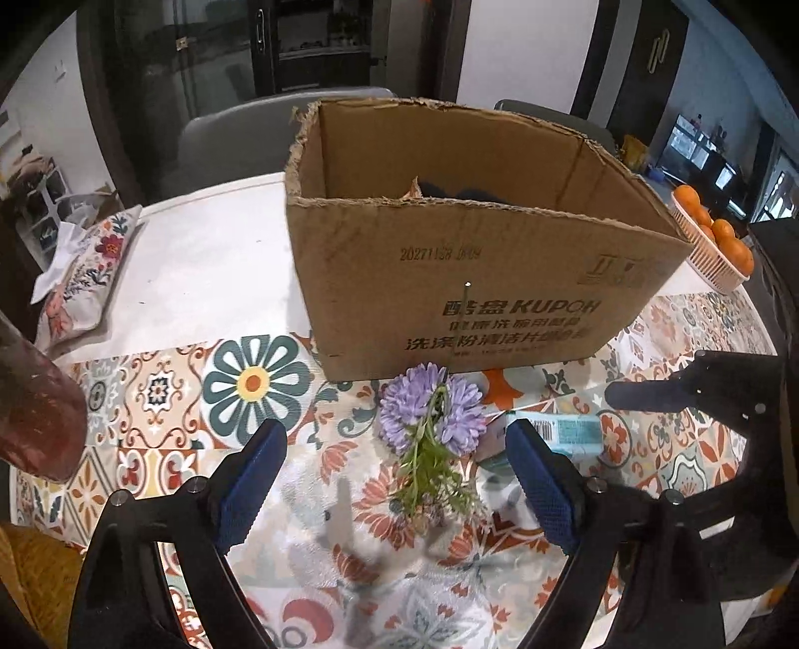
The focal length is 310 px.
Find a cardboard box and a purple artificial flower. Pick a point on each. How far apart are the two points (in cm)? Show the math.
Cardboard box: at (564, 264), depth ~ 12.7 cm
Purple artificial flower: at (406, 397), depth ~ 17.0 cm
Difference in the image plane ~ 10.0 cm
Depth difference = 17.0 - 12.7 = 4.3 cm
Straight-line distance = sqrt(difference in the image plane**2 + depth difference**2) = sqrt(10.0**2 + 4.3**2) = 10.9 cm
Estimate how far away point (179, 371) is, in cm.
21.1
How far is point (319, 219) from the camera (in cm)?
9.6
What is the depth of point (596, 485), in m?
0.069
